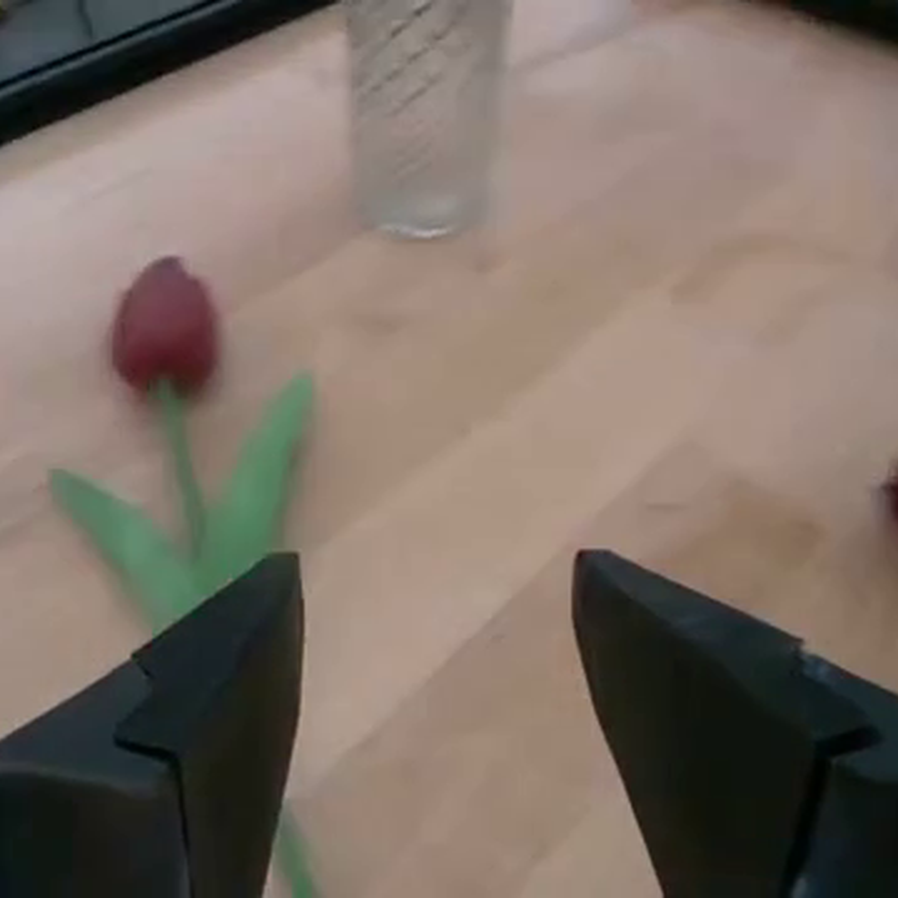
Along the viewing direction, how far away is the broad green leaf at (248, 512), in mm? 221
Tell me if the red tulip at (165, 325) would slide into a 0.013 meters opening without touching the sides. nope
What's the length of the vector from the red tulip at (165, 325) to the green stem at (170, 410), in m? 0.027
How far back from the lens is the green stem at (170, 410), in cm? 25.6
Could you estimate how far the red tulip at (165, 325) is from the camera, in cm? 24.9
